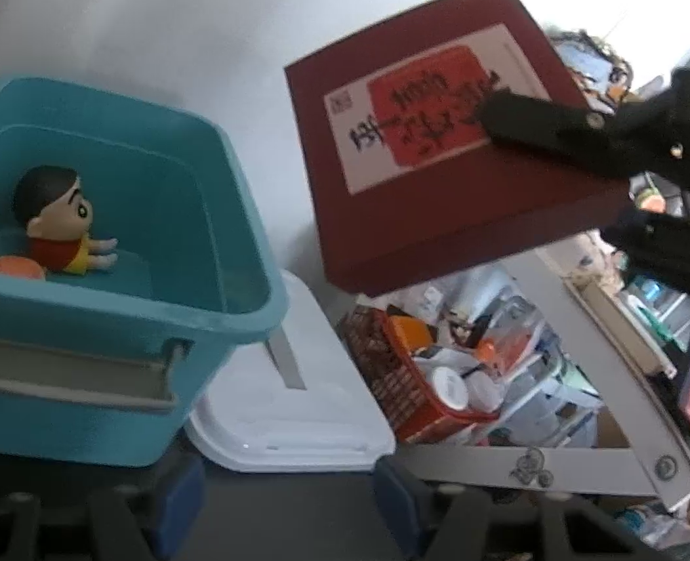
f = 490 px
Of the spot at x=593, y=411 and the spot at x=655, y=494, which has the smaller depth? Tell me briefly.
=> Pretty sure it's the spot at x=655, y=494.
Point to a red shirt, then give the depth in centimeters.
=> x=56, y=253, 35.3cm
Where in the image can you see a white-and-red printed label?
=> x=437, y=150
